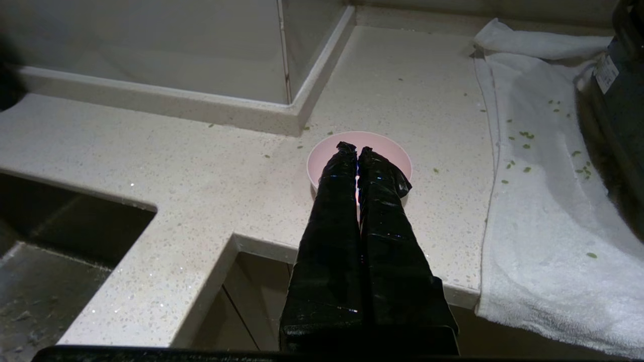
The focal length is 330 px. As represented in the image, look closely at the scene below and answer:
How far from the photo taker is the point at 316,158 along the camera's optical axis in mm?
417

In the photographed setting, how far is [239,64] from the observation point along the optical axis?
1.465 feet

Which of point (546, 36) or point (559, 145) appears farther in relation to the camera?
point (546, 36)

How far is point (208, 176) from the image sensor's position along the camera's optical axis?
448mm

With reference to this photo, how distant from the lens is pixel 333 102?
1.841 ft

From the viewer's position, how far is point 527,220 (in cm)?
38.7

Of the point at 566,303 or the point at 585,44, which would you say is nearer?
the point at 566,303

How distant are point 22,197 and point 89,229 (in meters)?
0.112

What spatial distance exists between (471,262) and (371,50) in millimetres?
491

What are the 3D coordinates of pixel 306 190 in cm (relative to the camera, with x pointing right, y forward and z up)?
(-2.0, 42.8, -0.5)

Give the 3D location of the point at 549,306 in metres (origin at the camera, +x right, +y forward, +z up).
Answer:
(0.221, 0.321, -0.117)

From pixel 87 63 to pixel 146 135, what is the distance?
0.157 m

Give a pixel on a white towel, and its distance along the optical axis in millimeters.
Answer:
(543, 201), 405 millimeters

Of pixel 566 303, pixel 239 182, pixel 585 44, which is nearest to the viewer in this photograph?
pixel 566 303

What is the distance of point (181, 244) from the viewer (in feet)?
1.247

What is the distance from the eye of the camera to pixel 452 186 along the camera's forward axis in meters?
0.430

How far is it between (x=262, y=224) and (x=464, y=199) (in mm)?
252

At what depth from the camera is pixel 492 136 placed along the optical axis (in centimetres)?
49.0
